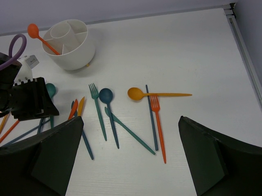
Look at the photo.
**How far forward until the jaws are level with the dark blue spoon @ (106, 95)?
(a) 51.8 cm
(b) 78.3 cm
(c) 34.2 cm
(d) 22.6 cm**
(d) 22.6 cm

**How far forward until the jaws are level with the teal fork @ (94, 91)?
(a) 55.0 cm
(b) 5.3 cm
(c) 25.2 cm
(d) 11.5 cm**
(c) 25.2 cm

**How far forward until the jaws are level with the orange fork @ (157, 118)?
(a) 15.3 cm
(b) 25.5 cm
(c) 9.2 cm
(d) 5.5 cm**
(a) 15.3 cm

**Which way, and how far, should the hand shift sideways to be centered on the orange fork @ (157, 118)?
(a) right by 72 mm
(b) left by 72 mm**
(a) right by 72 mm

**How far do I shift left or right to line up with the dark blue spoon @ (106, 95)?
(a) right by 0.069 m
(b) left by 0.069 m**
(b) left by 0.069 m

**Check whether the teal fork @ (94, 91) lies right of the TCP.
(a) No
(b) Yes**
(a) No

